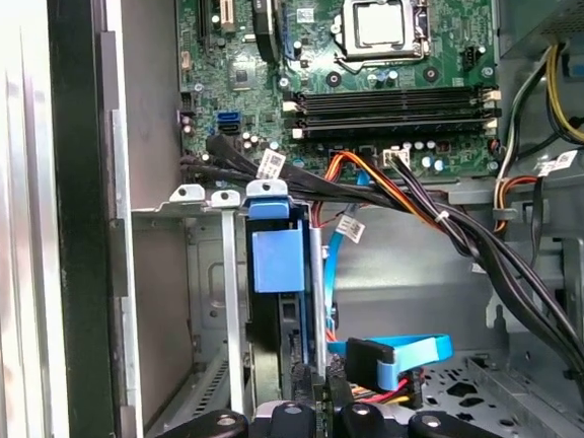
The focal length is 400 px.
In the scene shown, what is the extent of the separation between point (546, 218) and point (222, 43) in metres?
0.260

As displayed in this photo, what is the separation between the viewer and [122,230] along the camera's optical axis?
162 millimetres

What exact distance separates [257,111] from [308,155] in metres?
0.053

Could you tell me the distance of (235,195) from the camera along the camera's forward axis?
17.1cm

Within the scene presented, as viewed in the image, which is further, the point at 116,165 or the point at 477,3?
the point at 477,3

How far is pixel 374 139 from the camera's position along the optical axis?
0.303 metres

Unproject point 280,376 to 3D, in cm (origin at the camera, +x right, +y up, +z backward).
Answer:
(-0.5, -7.0, -17.6)

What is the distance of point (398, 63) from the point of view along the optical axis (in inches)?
12.15

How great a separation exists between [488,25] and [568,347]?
9.56 inches

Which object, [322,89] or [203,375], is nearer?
[203,375]

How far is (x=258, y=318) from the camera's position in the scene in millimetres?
176

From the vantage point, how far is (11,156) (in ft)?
1.105

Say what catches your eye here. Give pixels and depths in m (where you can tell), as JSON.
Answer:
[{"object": "disk", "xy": [277, 266], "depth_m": 0.171}, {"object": "flat blue data cable", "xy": [396, 351]}]

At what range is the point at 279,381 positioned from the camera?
0.576 ft

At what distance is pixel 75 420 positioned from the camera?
0.512ft

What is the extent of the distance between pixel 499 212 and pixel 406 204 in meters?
0.079

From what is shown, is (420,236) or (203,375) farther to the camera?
(420,236)

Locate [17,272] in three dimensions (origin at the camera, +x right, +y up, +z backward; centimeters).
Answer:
(-23.2, -4.5, -33.7)
